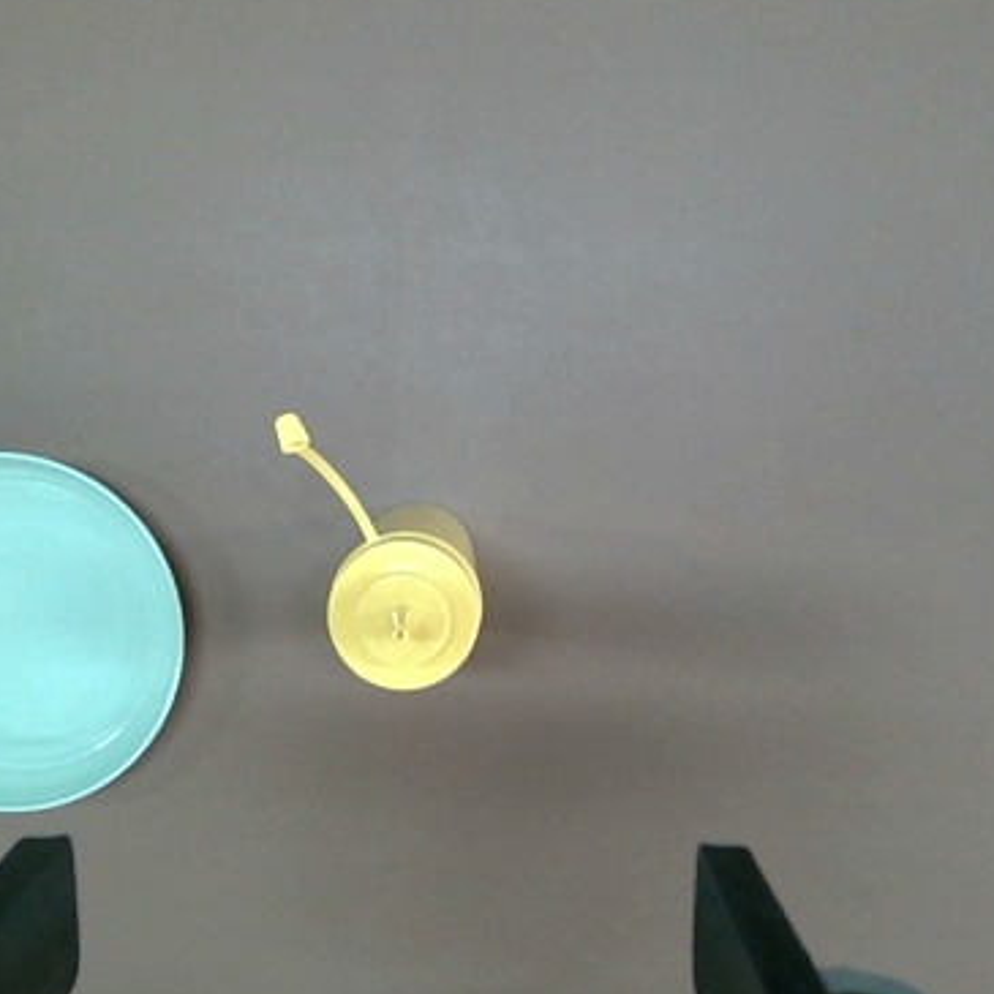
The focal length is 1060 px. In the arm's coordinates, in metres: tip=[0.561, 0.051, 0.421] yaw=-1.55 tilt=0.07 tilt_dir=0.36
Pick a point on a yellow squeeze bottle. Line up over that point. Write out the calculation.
Yellow squeeze bottle: at (401, 619)
Where the gripper would land: (447, 608)
Gap right in the picture ≈ -0.018 m
Gap up in the picture ≈ -0.004 m
Picture right, in the arm's axes = (cos(yaw), sin(yaw)) = (cos(-1.55), sin(-1.55)) = (0.021, -1.000)
Picture up, in the arm's axes = (-sin(yaw), cos(yaw)) = (1.000, 0.021)
Move = gap right · picture right + gap up · picture up = -0.018 · (0.021, -1.000) + (-0.004) · (1.000, 0.021) = (-0.004, 0.018) m
Goal = tip + move = (0.561, 0.051) + (-0.004, 0.018) = (0.557, 0.069) m
Distance to move = √((-0.004)² + 0.018²) = 0.018 m
Lined up already (within 0.02 m)? 0.018 < 0.02, so yes
